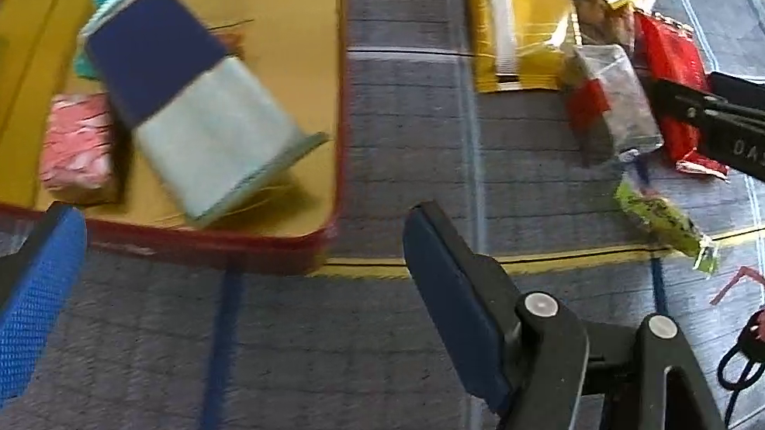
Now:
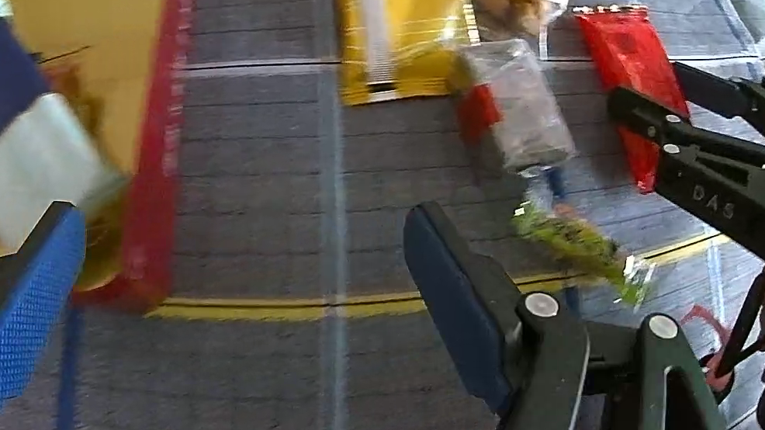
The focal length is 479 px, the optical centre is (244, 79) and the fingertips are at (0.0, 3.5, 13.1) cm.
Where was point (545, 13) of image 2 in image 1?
[632, 27]
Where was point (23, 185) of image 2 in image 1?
[207, 141]
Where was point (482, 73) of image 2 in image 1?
[593, 70]
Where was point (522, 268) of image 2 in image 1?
[619, 239]
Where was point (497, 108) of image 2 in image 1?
[606, 99]
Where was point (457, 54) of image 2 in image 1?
[568, 55]
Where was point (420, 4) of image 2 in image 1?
[538, 9]
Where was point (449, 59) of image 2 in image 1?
[560, 59]
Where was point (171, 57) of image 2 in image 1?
[342, 35]
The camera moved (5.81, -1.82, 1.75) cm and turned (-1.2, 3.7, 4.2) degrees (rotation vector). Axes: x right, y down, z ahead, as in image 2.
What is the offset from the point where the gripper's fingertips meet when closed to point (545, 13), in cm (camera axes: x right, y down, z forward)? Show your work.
Same point in image 1: (632, 27)
Lens distortion: too large to triangulate
Depth ≈ 20.7 cm
Right of the camera ≈ 15.3 cm
Down from the camera ≈ -3.4 cm
Offset = (right, down, depth) − fingertips = (15.3, -3.4, 20.7) − (0.0, 3.5, 13.1) = (15.3, -6.9, 7.6) cm
Is that point where the fingertips would close? no
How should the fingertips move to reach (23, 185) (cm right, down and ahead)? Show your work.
Same point in image 1: (207, 141)
Lens distortion: too large to triangulate
Depth ≈ 16.1 cm
Right of the camera ≈ -8.2 cm
Down from the camera ≈ 3.9 cm
Offset = (right, down, depth) − fingertips = (-8.2, 3.9, 16.1) − (0.0, 3.5, 13.1) = (-8.2, 0.4, 3.0) cm
Is that point where the fingertips would close? no
